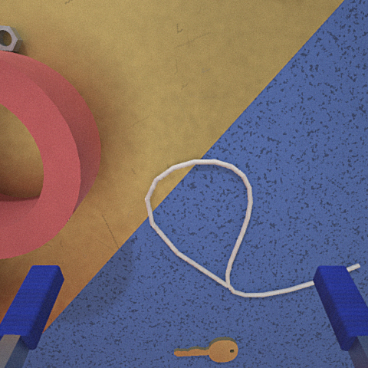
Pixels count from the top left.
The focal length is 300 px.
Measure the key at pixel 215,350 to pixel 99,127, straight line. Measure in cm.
I get 21.3cm.
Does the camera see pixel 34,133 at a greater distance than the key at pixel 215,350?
no
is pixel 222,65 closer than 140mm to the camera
no
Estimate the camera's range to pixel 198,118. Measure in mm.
Its depth is about 197mm.
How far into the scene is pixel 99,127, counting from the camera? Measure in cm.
Approximately 19.7cm.
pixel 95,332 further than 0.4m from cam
no
